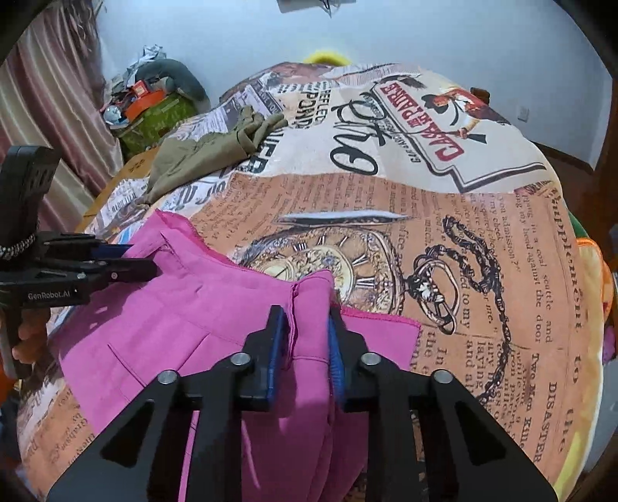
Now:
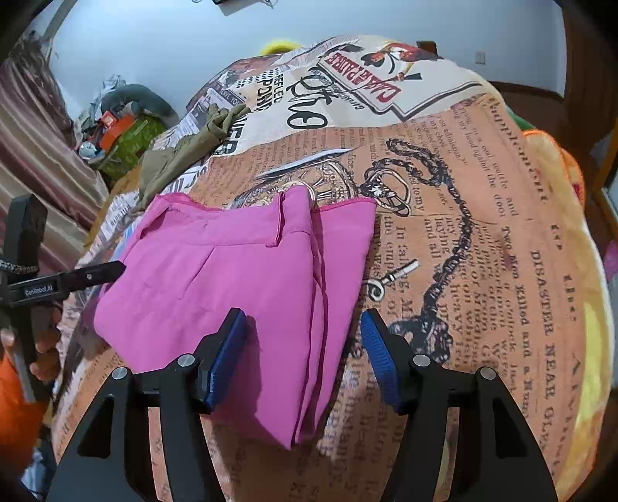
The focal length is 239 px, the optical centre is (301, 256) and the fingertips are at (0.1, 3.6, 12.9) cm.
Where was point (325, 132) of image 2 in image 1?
[373, 182]
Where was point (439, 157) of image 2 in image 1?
[493, 254]
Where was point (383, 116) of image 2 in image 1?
[440, 179]
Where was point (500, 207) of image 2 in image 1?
[538, 330]
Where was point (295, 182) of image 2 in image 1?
[330, 249]
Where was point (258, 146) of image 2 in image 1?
[290, 175]
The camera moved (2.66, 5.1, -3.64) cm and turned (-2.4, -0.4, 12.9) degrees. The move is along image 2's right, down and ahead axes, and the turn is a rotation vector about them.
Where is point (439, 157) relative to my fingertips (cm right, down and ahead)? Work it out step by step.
In image 1: (493, 254)
Lens distortion: too large to triangulate
Depth by eye ~ 18.8 cm
Right of the camera ~ 13.3 cm
Down from the camera ~ -9.6 cm
Offset = (right, down, depth) - fingertips = (13.3, -9.6, 18.8) - (0.1, 3.6, 12.9) = (13.2, -13.2, 5.9) cm
Between the fingers? no
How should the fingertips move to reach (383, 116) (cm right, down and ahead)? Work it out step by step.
In image 1: (440, 179)
Lens distortion: too large to triangulate
Depth by eye ~ 25.0 cm
Right of the camera ~ 10.3 cm
Down from the camera ~ -17.6 cm
Offset = (right, down, depth) - fingertips = (10.3, -17.6, 25.0) - (0.1, 3.6, 12.9) = (10.2, -21.2, 12.1) cm
Between the fingers? no
